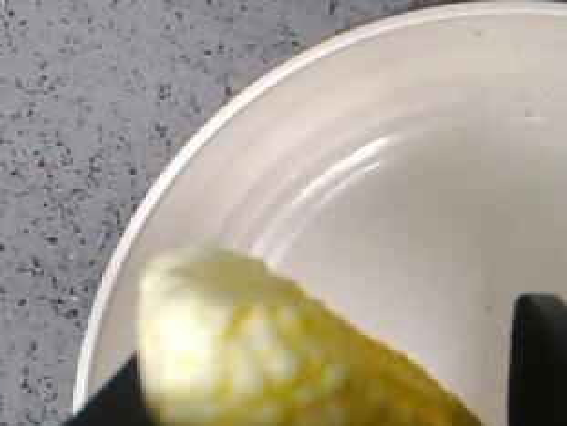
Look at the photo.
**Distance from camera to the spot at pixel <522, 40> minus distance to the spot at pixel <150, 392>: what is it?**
10.2 cm farther.

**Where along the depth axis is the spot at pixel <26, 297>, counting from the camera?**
26.3 cm or so.

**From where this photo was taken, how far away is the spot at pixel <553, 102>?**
The spot at pixel <553, 102> sits about 20.3 cm away.

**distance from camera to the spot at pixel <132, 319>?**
It's 21.3 cm away.

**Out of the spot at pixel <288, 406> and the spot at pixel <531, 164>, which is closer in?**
Closer: the spot at pixel <288, 406>

